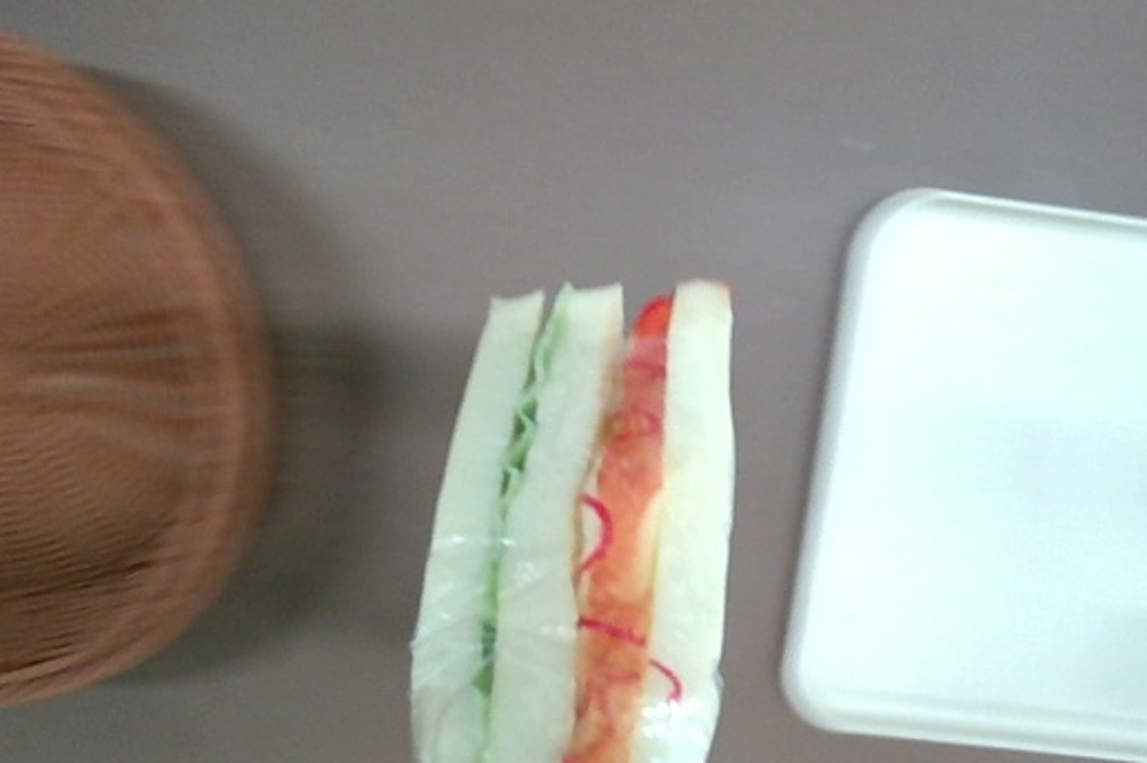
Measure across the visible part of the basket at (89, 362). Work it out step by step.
True span ≈ 24.4 cm
Opposite edges: (122, 107), (122, 670)
Apparent span = 670 − 107 = 563 px
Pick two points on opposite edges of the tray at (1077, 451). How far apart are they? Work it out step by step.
True span ≈ 26.9 cm
Opposite edges: (1080, 755), (1136, 219)
Apparent span = √((1136 − 1080)² + (755 − 219)²) = 539 px
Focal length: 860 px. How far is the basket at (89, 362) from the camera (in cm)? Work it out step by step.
Depth = focal length × true span / apparent span = 860 × 24.4 / 563 = 37.3 cm
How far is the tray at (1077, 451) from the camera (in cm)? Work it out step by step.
Depth = focal length × true span / apparent span = 860 × 26.9 / 539 = 42.9 cm
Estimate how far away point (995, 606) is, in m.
0.43
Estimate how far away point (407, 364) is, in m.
0.40
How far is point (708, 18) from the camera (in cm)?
37.2
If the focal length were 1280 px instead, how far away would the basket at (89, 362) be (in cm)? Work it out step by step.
Depth = focal length × true span / apparent span = 1280 × 24.4 / 563 = 55.5 cm
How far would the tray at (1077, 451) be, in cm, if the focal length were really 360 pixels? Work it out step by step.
Depth = focal length × true span / apparent span = 360 × 26.9 / 539 = 18.0 cm
